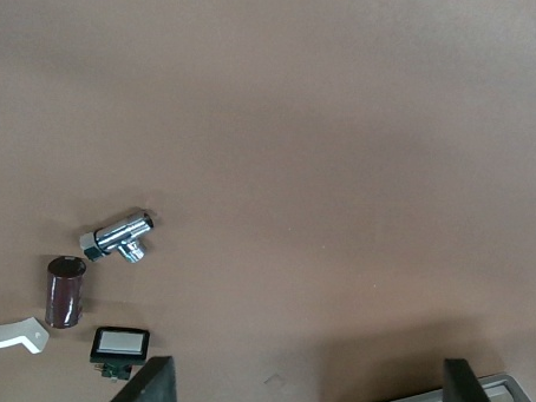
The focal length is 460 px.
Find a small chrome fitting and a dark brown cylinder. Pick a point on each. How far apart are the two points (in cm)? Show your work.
Small chrome fitting: at (121, 237), depth ~ 38.5 cm
Dark brown cylinder: at (66, 290), depth ~ 39.3 cm
Gap across the image ~ 6.9 cm
Depth gap = 39.3 - 38.5 = 0.8 cm
Distance = sqrt(gap across the image**2 + depth gap**2) = sqrt(6.9**2 + 0.8**2) = 6.9 cm
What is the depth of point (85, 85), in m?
0.334
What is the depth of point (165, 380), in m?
0.142
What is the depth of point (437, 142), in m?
0.430
